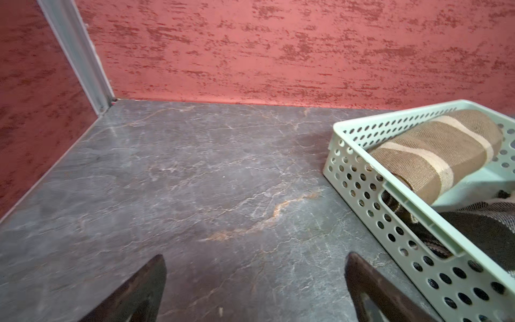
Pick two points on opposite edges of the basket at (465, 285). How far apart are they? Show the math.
Actual size ≈ 25.4 cm
Opposite edges: (419, 107), (419, 289)
Size in pixels = 289 - 107 = 182 px
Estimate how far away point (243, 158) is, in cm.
30.0
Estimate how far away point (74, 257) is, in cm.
17.9
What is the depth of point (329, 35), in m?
0.380
